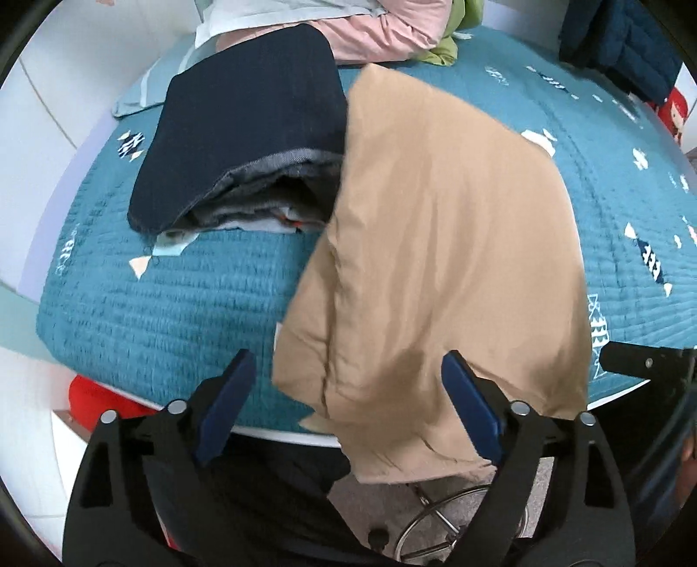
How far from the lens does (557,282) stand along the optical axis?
0.161 m

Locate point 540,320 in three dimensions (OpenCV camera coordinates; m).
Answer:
(0.140, 0.028, 0.157)

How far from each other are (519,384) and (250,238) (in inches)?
10.49

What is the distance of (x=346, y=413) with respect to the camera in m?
0.162

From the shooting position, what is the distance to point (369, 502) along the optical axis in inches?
21.23

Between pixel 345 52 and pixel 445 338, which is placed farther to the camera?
pixel 345 52

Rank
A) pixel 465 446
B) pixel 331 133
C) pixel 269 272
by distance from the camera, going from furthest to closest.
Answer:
1. pixel 269 272
2. pixel 331 133
3. pixel 465 446

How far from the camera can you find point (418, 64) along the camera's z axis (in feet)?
1.352

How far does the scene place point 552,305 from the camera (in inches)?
6.25

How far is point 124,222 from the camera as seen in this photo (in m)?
0.268

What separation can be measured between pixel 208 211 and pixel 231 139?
0.072 m

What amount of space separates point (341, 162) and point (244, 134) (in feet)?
0.325

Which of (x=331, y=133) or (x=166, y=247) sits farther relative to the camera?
(x=166, y=247)

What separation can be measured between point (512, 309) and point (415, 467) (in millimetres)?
126

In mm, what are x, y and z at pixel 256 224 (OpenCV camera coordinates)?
(-92, -57, 249)

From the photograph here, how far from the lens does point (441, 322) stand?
0.153 metres

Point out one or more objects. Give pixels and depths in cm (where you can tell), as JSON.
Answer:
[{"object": "tan garment", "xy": [440, 244]}, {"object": "teal quilt", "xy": [183, 301], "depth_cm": 22.6}]

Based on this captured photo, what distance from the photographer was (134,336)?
0.216m
